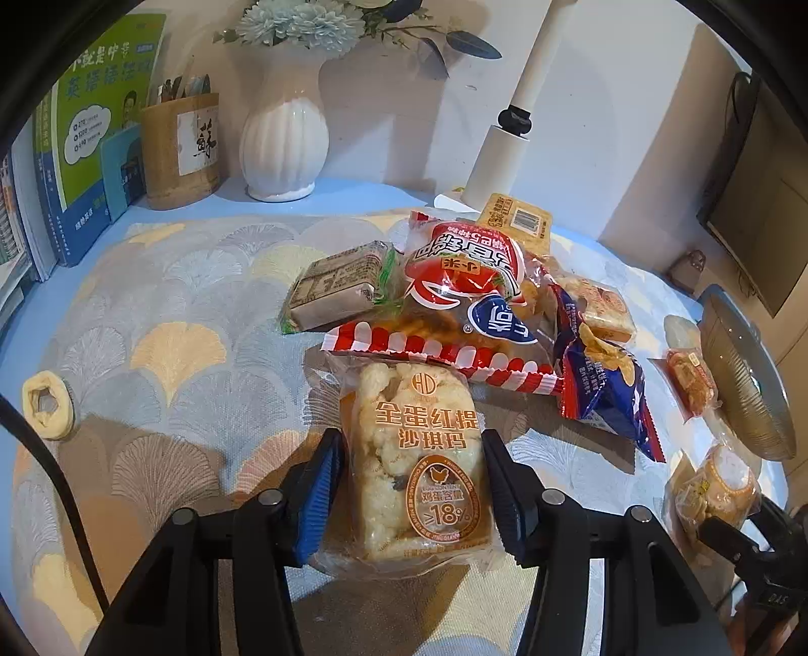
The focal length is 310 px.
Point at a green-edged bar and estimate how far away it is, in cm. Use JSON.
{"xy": [339, 292], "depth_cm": 13.9}
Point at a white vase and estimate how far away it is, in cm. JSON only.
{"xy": [286, 141], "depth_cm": 21.4}
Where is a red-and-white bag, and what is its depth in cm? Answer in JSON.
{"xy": [455, 302], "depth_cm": 12.6}
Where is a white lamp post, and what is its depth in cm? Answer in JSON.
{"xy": [510, 130], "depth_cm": 24.7}
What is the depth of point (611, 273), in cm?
30.7
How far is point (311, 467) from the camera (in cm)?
8.8
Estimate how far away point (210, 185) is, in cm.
25.7
